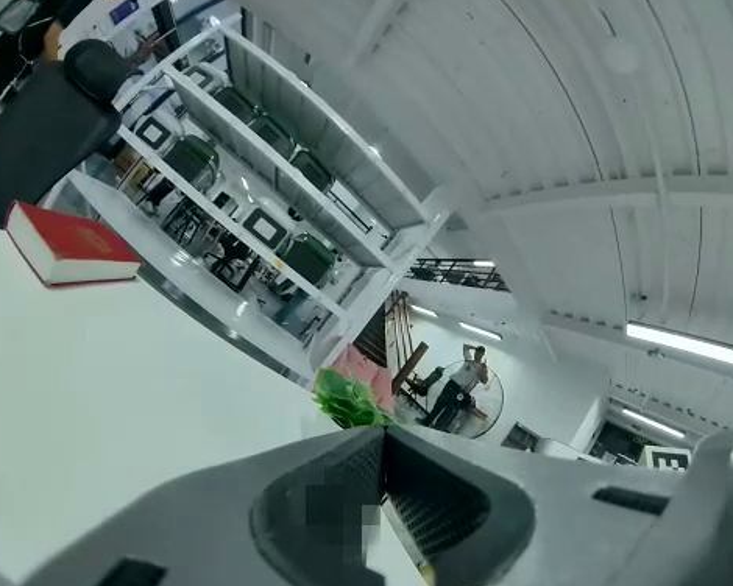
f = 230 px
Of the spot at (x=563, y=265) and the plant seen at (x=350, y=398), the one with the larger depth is the spot at (x=563, y=265).
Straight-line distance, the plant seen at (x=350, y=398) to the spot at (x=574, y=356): 4.55 m.
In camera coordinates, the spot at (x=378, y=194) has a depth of 1.68 m.
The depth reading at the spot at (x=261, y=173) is 1.57 m.
